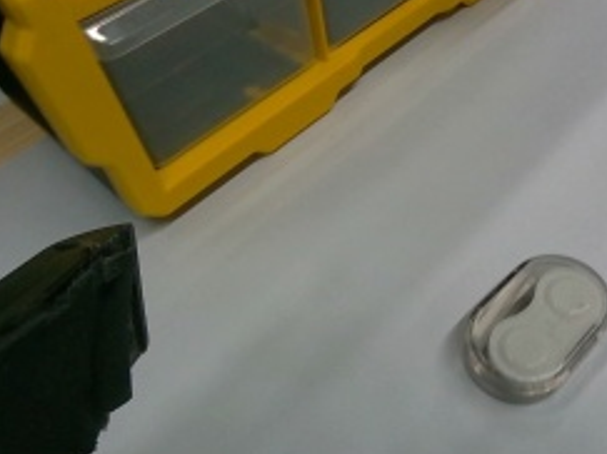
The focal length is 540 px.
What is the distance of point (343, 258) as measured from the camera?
254mm

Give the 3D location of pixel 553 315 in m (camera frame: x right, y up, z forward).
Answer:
(0.096, -0.034, 0.198)

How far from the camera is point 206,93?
271 mm

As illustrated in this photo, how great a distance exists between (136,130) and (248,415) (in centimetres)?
13.4

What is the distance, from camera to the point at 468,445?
0.629ft

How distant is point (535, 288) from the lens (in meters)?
0.207

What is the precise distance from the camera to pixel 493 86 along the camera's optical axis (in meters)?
0.316

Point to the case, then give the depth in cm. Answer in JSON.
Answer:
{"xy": [540, 328], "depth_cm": 19.6}

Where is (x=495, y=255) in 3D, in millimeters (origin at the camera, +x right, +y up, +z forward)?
(88, -13, 241)

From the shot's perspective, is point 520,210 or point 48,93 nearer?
point 48,93

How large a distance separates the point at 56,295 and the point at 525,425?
6.96 inches

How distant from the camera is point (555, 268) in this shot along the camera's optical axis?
0.689ft

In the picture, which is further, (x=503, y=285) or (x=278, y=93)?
(x=278, y=93)

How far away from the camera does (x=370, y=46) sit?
1.071ft

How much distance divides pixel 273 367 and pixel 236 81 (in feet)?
0.476

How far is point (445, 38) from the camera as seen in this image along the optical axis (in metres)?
0.353

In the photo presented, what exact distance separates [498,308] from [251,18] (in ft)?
0.586

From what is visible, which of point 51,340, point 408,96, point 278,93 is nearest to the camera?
point 51,340
